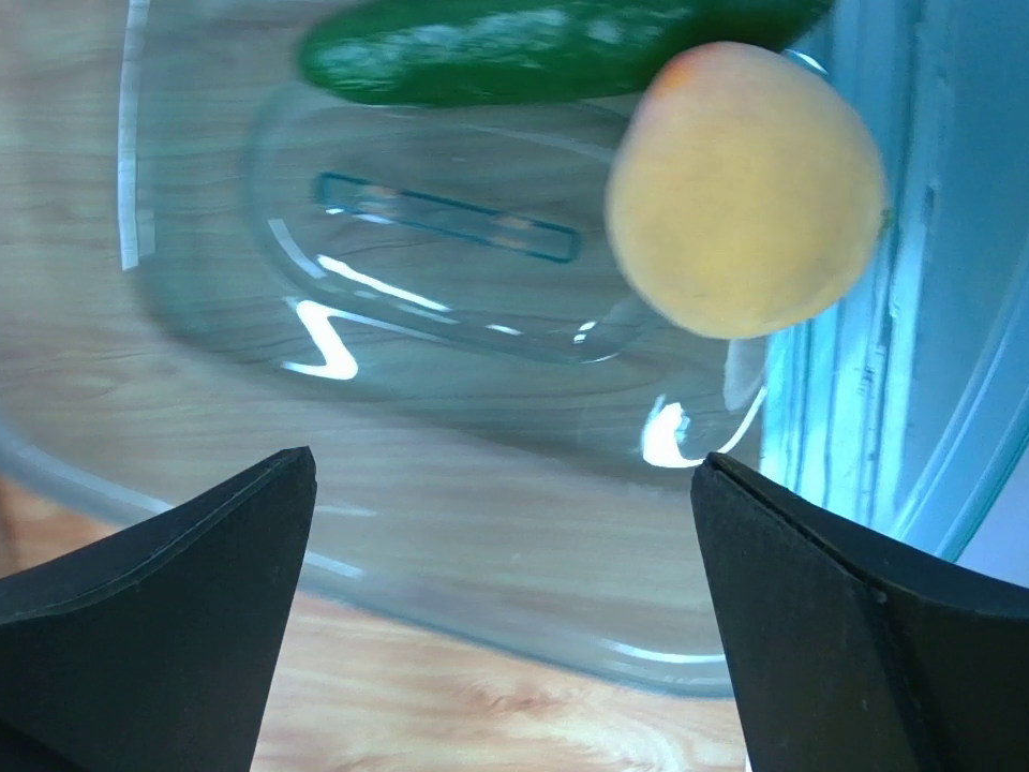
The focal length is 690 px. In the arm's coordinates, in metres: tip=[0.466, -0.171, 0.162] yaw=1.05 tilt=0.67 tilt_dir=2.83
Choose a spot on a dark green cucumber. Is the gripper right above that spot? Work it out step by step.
Dark green cucumber: pixel (398, 52)
Where the gripper would land: (558, 349)
Offset right in the picture ≈ -0.050 m
Offset up in the picture ≈ 0.106 m
Picture right, in the arm's axes = (cos(yaw), sin(yaw)) = (cos(1.05), sin(1.05)) = (0.498, 0.867)
Picture up, in the arm's axes = (-sin(yaw), cos(yaw)) = (-0.867, 0.498)
Move = offset right × picture right + offset up × picture up = -0.050 × (0.498, 0.867) + 0.106 × (-0.867, 0.498) = (-0.117, 0.009) m
Target = tip + move = (0.466, -0.171) + (-0.117, 0.009) = (0.349, -0.162) m
Length of the move = √((-0.117)² + 0.009²) = 0.117 m
Lined up (within 0.02 m)? 0.117 ≥ 0.02, so no
